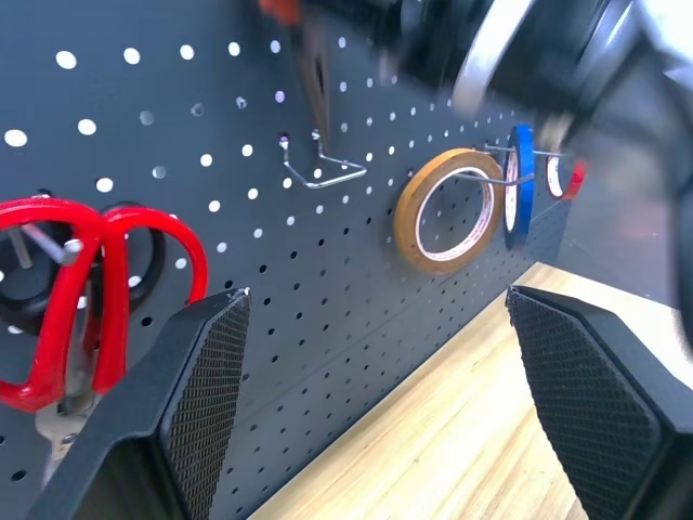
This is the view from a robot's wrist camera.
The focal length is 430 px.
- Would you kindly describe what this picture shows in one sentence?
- A gripper with two dark textured fingers is in front of a dark pegboard where scissors and rolls of tape hang above a light wooden surface.
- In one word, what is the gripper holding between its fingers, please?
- Nothing
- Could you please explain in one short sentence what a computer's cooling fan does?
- It moves air to carry heat away from the computer's components.
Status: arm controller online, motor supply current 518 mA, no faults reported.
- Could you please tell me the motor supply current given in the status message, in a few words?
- It is 518 mA.
- What distance separates the thin bent metal hook at (336,179) from the camera, in mm?
- roughly 265 millimeters
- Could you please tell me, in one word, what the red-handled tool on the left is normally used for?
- Cutting
